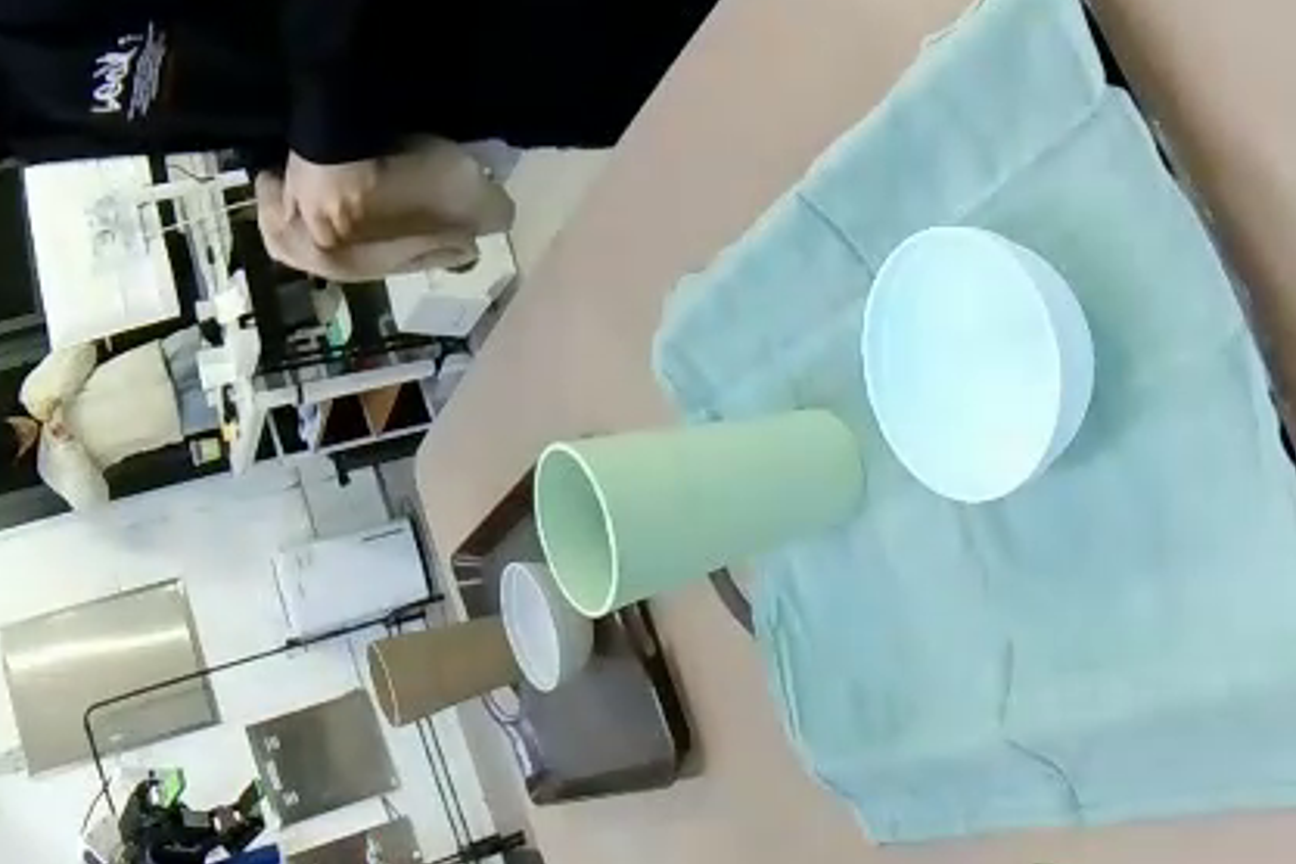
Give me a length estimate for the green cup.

0.175 m.

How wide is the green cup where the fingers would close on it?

0.075 m.

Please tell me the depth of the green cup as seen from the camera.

0.539 m.

